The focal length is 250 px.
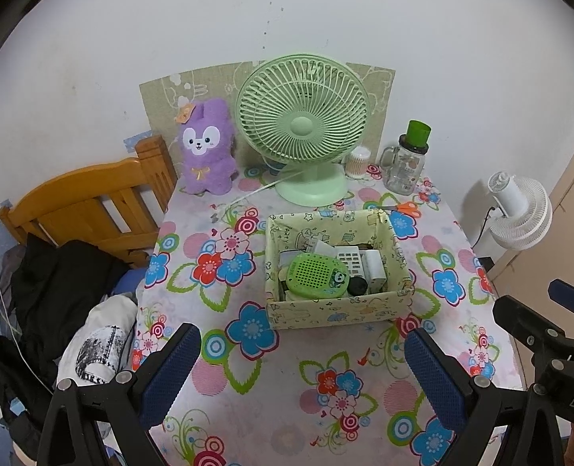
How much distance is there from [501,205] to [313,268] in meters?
0.719

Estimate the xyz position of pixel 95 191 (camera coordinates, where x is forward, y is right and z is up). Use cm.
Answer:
(57.1, -58.2, 14.1)

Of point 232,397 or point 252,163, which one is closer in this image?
point 232,397

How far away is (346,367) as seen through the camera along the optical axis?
316 mm

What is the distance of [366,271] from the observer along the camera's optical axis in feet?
1.242

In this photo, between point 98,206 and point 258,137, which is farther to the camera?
point 98,206

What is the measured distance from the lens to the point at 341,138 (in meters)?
0.367

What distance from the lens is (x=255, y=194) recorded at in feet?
1.859

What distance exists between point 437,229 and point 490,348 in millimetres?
293

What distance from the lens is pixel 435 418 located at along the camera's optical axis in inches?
9.50

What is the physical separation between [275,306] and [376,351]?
0.591 feet

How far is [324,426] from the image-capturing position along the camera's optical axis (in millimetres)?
258

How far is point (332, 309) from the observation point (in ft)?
0.972

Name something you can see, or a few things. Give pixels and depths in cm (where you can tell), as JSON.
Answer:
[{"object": "green desk fan", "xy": [303, 124], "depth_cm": 34.6}, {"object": "green round speaker", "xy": [316, 275], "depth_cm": 35.5}, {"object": "white remote", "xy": [348, 257]}, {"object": "purple plush", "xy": [206, 147], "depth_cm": 49.5}, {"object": "pale yellow patterned box", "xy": [331, 316], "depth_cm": 31.3}, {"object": "green cup", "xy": [418, 134], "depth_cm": 44.5}]

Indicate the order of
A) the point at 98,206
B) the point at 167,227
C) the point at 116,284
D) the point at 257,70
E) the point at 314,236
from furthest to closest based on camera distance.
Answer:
the point at 116,284, the point at 98,206, the point at 167,227, the point at 314,236, the point at 257,70

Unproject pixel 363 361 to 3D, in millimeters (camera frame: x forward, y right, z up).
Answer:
(319, 114, -192)

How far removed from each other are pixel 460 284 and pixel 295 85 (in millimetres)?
467

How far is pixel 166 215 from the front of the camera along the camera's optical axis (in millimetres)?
536
